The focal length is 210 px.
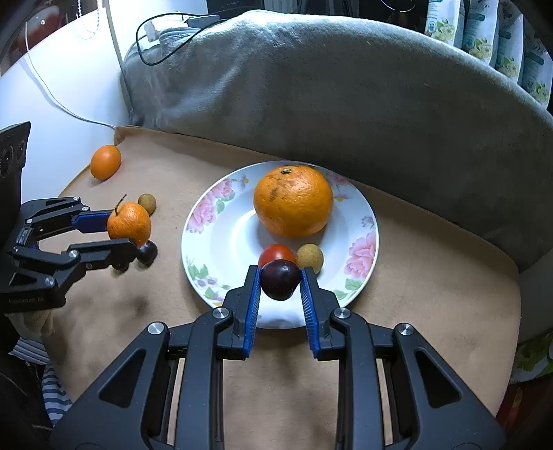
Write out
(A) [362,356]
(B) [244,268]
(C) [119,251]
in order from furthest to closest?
(B) [244,268], (C) [119,251], (A) [362,356]

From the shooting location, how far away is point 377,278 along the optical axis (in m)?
0.17

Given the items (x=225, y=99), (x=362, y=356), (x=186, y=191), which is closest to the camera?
(x=362, y=356)

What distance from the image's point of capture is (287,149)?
0.24 metres

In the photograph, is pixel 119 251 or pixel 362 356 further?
pixel 119 251

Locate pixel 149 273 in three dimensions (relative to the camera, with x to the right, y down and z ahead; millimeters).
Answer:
(-139, 59, 195)

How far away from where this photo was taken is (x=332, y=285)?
158 millimetres

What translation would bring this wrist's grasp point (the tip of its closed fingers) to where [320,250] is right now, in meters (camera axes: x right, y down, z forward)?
(0.034, -0.010, 0.047)

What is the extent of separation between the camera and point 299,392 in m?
0.12

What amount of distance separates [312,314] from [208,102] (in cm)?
26.3

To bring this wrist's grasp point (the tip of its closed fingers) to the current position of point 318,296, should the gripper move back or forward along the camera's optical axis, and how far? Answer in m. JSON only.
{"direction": "back", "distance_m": 0.038}

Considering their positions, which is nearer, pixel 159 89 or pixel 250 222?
pixel 250 222

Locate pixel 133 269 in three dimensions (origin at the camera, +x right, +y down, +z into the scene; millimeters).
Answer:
(-166, 58, 198)

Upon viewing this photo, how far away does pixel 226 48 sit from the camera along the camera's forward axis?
179 millimetres

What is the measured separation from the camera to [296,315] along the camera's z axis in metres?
0.14

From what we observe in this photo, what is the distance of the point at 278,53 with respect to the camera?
0.506 feet

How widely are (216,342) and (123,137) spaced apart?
55.3 cm

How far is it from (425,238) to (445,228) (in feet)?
0.11

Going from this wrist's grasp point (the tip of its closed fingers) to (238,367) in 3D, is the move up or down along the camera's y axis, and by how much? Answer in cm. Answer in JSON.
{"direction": "down", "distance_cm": 8.1}

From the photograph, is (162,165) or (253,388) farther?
(162,165)

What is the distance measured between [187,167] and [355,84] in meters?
0.26

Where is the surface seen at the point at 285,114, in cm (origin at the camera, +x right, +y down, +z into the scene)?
(0.7, -10.8, 20.4)

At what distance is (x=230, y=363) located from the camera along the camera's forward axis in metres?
0.14

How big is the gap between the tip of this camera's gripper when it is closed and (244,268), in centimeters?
6.9

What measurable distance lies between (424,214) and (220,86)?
0.27 m

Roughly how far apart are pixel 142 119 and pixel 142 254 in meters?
0.38

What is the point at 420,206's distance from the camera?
0.651 feet
